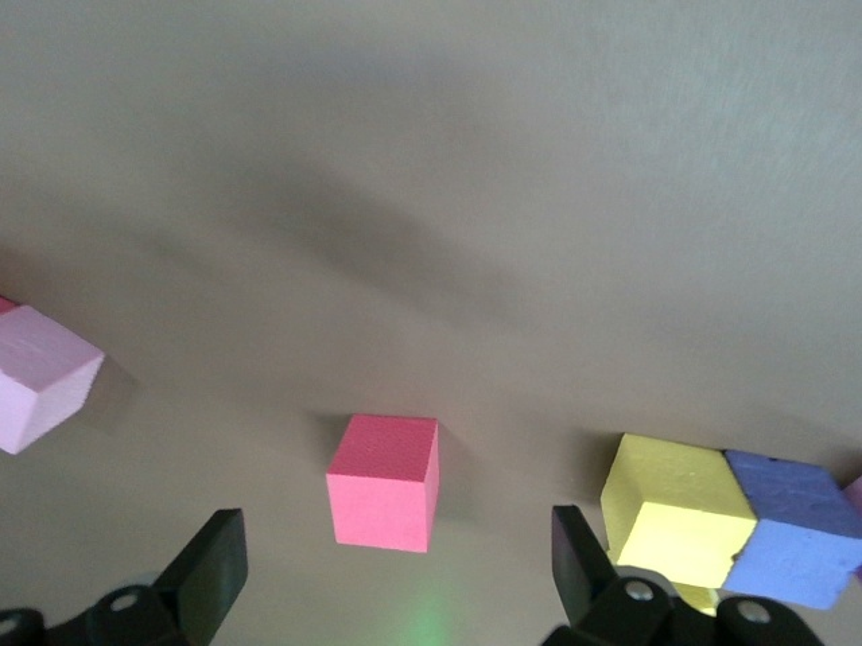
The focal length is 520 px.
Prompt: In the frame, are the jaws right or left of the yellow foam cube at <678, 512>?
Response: left

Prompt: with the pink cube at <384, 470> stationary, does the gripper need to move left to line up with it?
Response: yes

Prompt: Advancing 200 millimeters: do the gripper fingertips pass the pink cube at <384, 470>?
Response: yes

